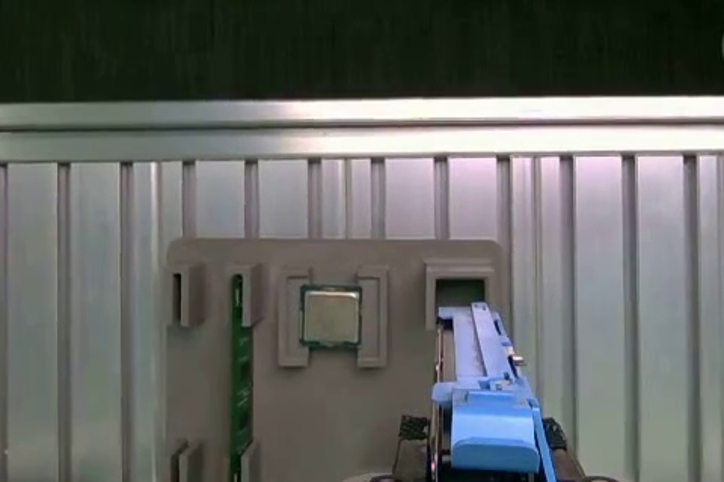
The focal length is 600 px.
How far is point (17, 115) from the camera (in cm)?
37.0
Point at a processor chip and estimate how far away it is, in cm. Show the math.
Pixel: (331, 308)
Edge pixels: (329, 347), (332, 287)
Apparent size = sqrt((332 - 329)**2 + (347 - 287)**2) = 60 px
True size ~ 3.6 cm
Depth = focal length * true size / apparent size = 600 * 3.6 / 60 = 36.0 cm
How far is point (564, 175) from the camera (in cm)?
38.0
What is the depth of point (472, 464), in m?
0.122
